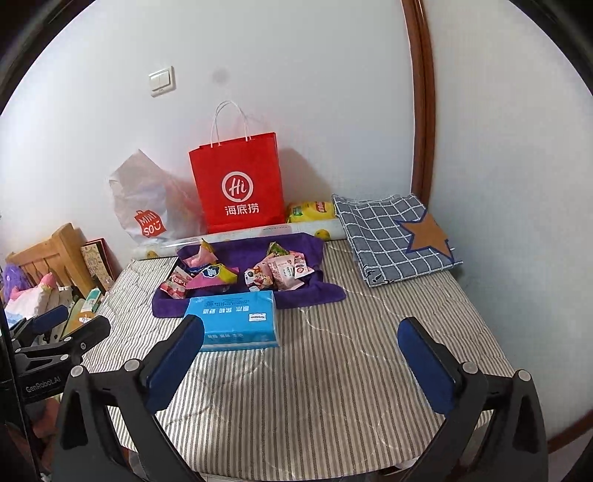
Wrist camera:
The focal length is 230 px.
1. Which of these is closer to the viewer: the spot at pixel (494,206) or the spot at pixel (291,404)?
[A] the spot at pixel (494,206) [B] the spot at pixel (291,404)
[B]
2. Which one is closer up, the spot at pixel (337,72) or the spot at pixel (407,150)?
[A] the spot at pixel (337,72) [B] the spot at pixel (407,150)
[A]
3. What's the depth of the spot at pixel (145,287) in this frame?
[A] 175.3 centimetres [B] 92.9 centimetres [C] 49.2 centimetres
[C]
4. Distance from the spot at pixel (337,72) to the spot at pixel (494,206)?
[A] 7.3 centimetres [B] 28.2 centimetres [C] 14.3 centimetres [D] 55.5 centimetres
[D]
